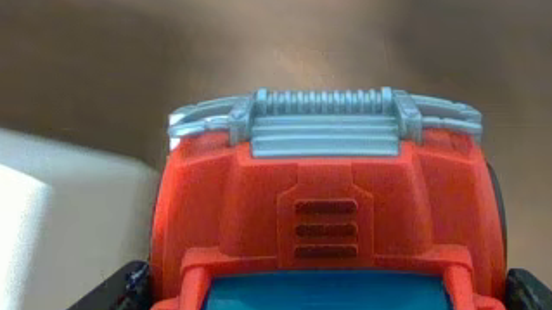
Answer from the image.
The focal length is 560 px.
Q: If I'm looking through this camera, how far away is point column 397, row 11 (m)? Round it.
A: 0.24
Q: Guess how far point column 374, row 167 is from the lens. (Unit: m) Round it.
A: 0.08
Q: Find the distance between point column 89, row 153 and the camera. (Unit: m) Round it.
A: 0.25
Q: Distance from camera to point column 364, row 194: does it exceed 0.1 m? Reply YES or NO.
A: NO
